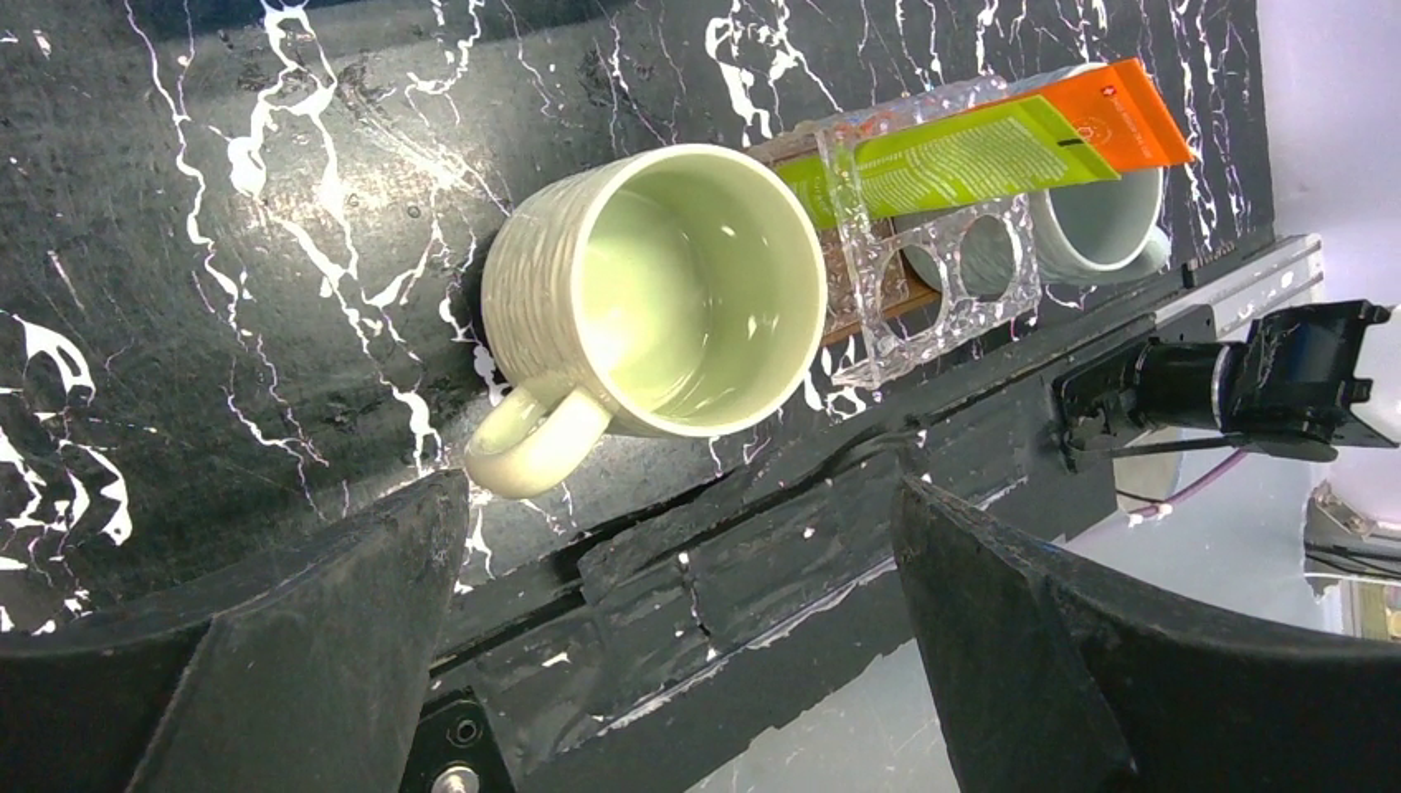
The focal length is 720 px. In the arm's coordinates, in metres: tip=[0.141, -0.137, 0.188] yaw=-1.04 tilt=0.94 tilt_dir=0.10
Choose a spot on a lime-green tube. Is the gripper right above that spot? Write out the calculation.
Lime-green tube: pixel (1005, 149)
Spot straight below the gripper: (561, 451)
Gap right in the image: about 0.119 m
Gap up in the image: about 0.090 m
Image right, in the arm's axes = (cos(yaw), sin(yaw)) = (cos(-1.04), sin(-1.04)) = (0.506, -0.862)
Image up, in the arm's axes = (-sin(yaw), cos(yaw)) = (0.862, 0.506)
Move = gap right * image right + gap up * image up = 0.119 * (0.506, -0.862) + 0.090 * (0.862, 0.506) = (0.138, -0.057) m
Goal = tip + move = (0.141, -0.137) + (0.138, -0.057) = (0.279, -0.194) m
Distance to move = sqrt(0.138^2 + (-0.057)^2) = 0.149 m
Lined up (within 0.02 m)? 0.149 >= 0.02, so no
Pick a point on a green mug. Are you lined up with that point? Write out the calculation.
Green mug: pixel (655, 280)
Spot straight below the gripper: (561, 451)
Gap right in the image: about 0.065 m
Gap up in the image: about 0.060 m
Image right, in the arm's axes = (cos(yaw), sin(yaw)) = (cos(-1.04), sin(-1.04)) = (0.506, -0.862)
Image up, in the arm's axes = (-sin(yaw), cos(yaw)) = (0.862, 0.506)
Move = gap right * image right + gap up * image up = 0.065 * (0.506, -0.862) + 0.060 * (0.862, 0.506) = (0.085, -0.026) m
Goal = tip + move = (0.141, -0.137) + (0.085, -0.026) = (0.226, -0.163) m
Distance to move = sqrt(0.085^2 + (-0.026)^2) = 0.089 m
Lined up (within 0.02 m)? 0.089 >= 0.02, so no
